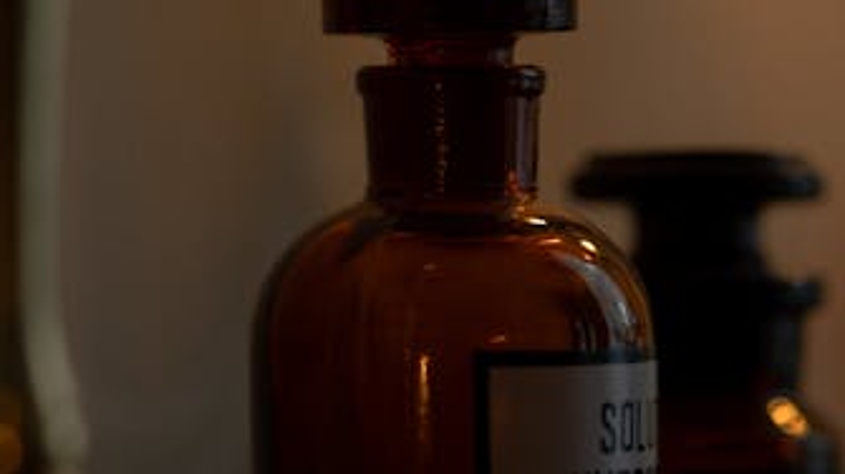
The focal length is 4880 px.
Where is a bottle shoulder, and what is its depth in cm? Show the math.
Location: (460, 276)
Endpoints: (273, 271), (641, 286)
Apparent size = √((641 - 273)² + (286 - 271)²) = 368 px
Actual size ≈ 7.2 cm
Distance = focal length · actual size / apparent size = 4880 · 7.2 / 368 = 95.5 cm
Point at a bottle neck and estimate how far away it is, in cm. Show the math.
Location: (452, 132)
Endpoints: (367, 127), (536, 134)
Apparent size = √((536 - 367)² + (134 - 127)²) = 169 px
Actual size ≈ 3.3 cm
Distance = focal length · actual size / apparent size = 4880 · 3.3 / 169 = 95.3 cm
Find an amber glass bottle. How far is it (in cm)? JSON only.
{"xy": [452, 470], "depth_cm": 94.3}
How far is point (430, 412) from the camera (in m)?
0.94
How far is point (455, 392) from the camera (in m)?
0.94
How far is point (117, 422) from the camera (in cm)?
113.6
